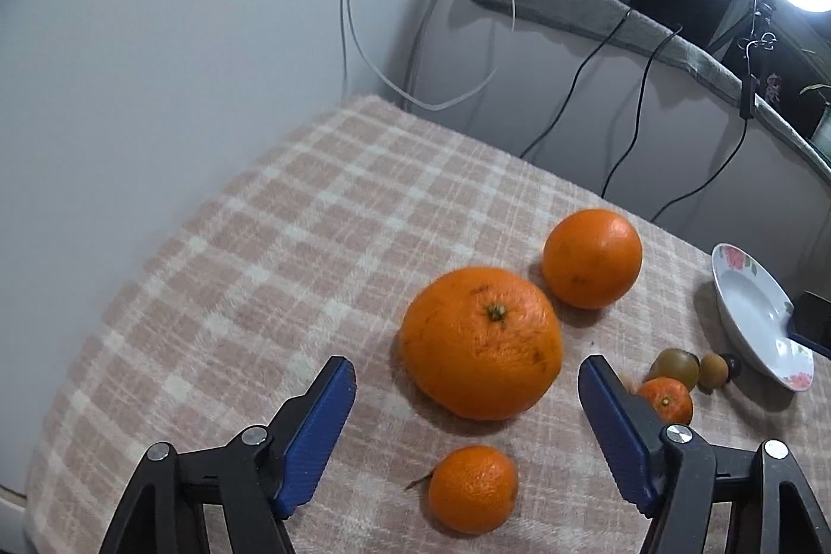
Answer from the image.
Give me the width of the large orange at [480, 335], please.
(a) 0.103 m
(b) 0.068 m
b
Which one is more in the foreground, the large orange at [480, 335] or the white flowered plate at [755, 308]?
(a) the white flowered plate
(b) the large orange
b
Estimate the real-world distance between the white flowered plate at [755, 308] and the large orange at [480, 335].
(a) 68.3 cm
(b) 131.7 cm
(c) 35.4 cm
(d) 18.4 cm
c
